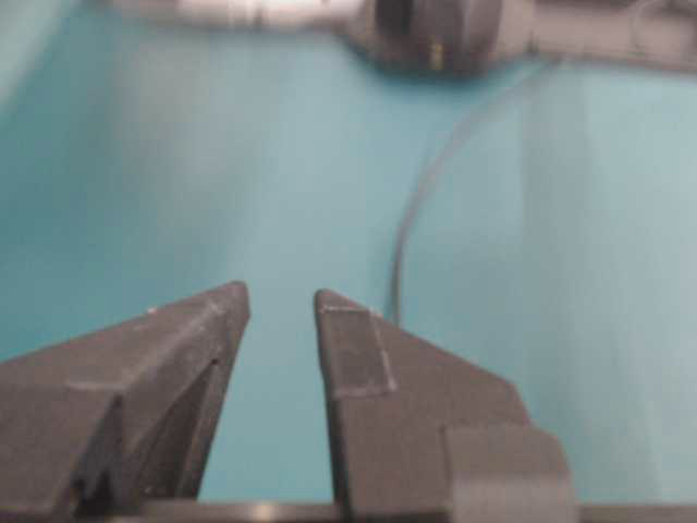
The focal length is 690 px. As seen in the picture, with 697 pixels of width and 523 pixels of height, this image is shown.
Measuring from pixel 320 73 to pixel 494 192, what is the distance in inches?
8.39

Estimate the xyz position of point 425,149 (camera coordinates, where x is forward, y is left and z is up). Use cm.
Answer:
(57.8, -7.5, 9.0)

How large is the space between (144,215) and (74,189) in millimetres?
66

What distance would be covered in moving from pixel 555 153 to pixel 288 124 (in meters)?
0.227

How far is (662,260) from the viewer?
0.498m

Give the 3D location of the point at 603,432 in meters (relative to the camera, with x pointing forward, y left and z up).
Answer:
(0.407, -0.158, -0.103)

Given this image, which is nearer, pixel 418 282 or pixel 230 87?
pixel 418 282

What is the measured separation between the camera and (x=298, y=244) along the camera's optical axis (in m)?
0.506

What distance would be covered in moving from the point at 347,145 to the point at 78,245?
0.228 m

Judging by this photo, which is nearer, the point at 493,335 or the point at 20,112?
the point at 493,335

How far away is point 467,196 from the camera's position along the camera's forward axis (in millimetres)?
540

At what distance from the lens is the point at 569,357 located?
443 millimetres

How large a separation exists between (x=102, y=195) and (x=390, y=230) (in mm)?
225

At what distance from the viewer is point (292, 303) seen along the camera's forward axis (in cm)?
47.1

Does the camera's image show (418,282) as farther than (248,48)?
No

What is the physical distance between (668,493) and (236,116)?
43.4 centimetres

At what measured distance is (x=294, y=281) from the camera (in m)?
0.484

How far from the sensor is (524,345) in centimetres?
44.8

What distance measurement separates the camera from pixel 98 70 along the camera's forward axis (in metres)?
0.649

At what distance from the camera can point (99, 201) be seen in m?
0.535

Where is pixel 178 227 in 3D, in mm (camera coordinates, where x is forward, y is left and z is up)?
(517, 118, 22)
